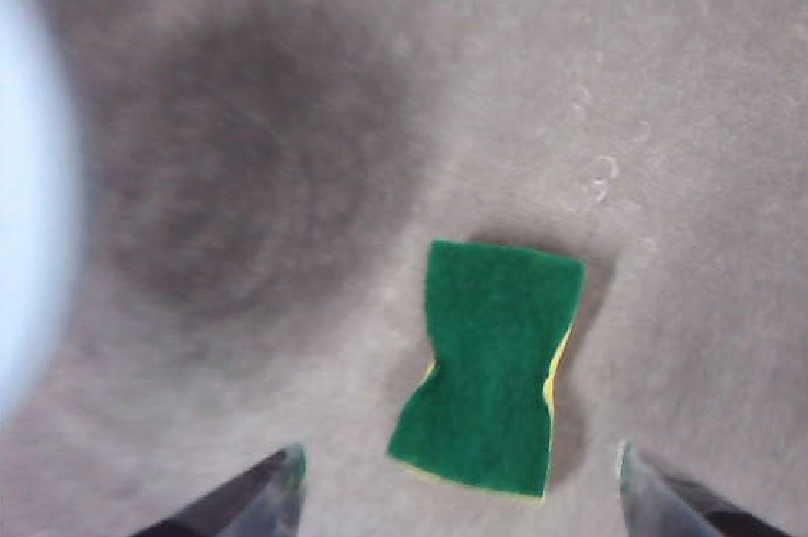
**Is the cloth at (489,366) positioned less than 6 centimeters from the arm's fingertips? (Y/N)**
N

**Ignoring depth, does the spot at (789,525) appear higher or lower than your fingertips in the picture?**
lower

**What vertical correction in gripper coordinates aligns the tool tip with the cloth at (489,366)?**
down 3.4 centimeters

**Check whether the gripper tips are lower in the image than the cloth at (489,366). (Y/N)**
Y

